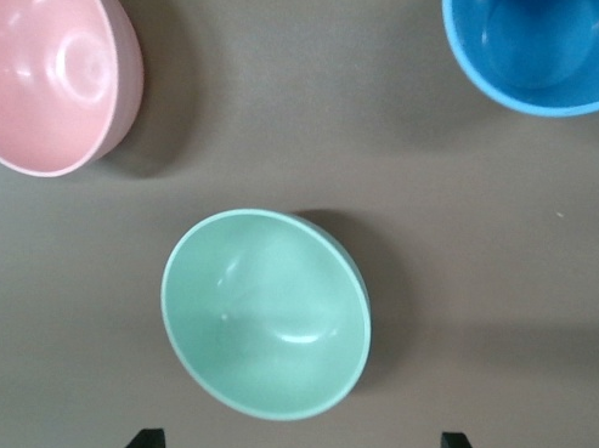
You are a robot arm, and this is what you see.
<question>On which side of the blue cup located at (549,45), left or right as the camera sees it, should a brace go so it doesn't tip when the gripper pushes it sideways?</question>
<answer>Right</answer>
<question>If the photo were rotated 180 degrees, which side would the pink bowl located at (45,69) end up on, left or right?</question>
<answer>Right</answer>
